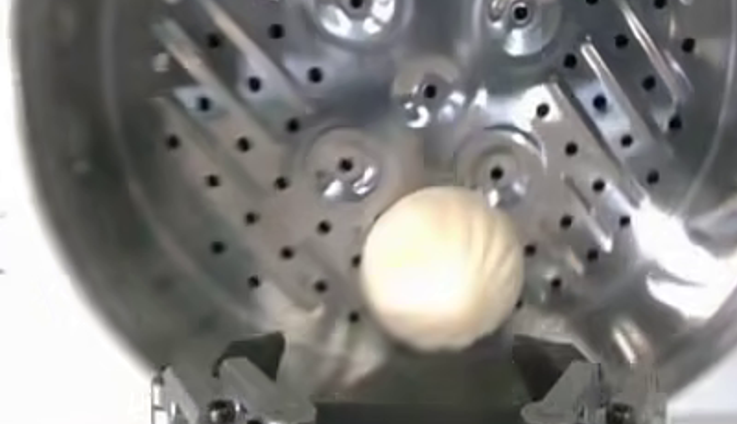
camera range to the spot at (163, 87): 26.3 cm
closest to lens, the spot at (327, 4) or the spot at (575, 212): the spot at (327, 4)
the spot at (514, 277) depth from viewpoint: 27.0 cm
